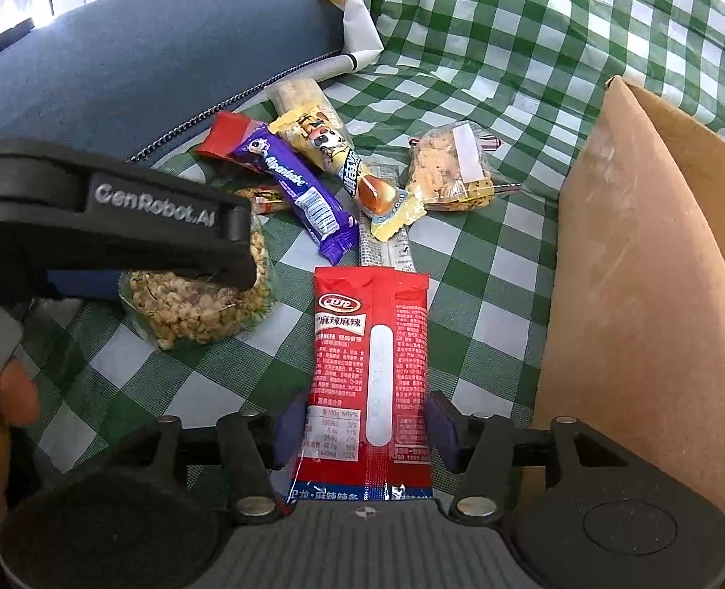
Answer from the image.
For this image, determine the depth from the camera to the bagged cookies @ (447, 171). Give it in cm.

26.4 cm

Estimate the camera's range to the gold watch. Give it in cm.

The camera can't see the gold watch from here.

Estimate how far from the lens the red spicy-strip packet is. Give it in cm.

15.2 cm

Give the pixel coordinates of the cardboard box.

(636, 284)

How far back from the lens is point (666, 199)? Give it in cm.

10.6 cm

